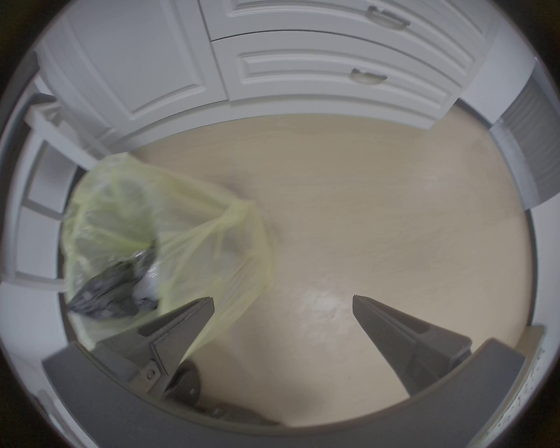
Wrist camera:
Prompt: distance from the point at column 264, row 311 to the point at column 270, row 298? In centimeters, please. Reply in plain English.
Response: The estimated distance from the point at column 270, row 298 to the point at column 264, row 311 is 3.2 cm.

Prompt: What's the distance to the point at column 272, row 343 from the camera position? In centimeters, please. Reply in plain English.
Response: The estimated depth of the point at column 272, row 343 from the camera is 27.3 cm.

Prompt: Of the point at column 283, row 199 and the point at column 270, row 298, which is a longer way from the camera? Reply in plain English.
Response: From the camera's viewpoint, the farther of the point at column 283, row 199 and the point at column 270, row 298 is the point at column 283, row 199.

Prompt: What is the true 3D distance from the point at column 283, row 199 to the point at column 257, row 124? In centimeters, please. Reply in plain English.
Response: The vector from the point at column 283, row 199 to the point at column 257, row 124 has a length of 28.2 cm.

Prompt: Find the depth of the point at column 345, row 230. In centimeters, please. Reply in plain English.
Response: From the lens, the point at column 345, row 230 is about 33.0 cm away.

Prompt: Check which of the point at column 257, row 124 and the point at column 264, row 311 is farther from the camera. Reply in plain English.
Response: Seen from the camera, of the point at column 257, row 124 and the point at column 264, row 311 the further one is the point at column 257, row 124.

Prompt: Quick one: depth of the point at column 298, row 318? In centimeters, please. Reply in plain English.
Response: Seen from the camera, the point at column 298, row 318 lies at a depth of 28.7 cm.

